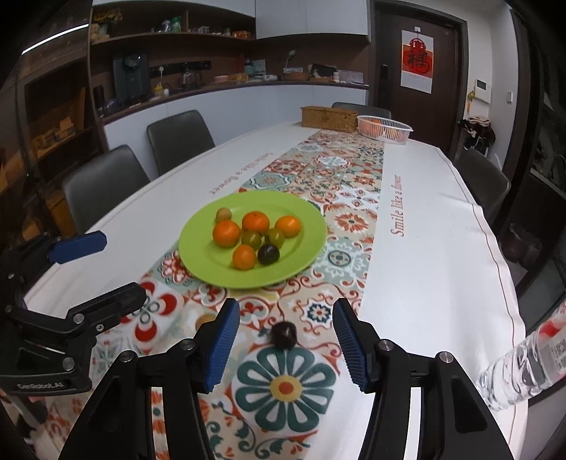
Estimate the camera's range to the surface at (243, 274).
I'd say 26 cm.
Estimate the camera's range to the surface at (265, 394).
I'd say 17 cm.
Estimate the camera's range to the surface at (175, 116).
I'd say 92 cm.
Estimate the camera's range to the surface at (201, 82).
I'd say 130 cm.
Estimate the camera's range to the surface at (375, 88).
I'd say 158 cm.
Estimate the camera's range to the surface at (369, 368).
I'd say 7 cm.
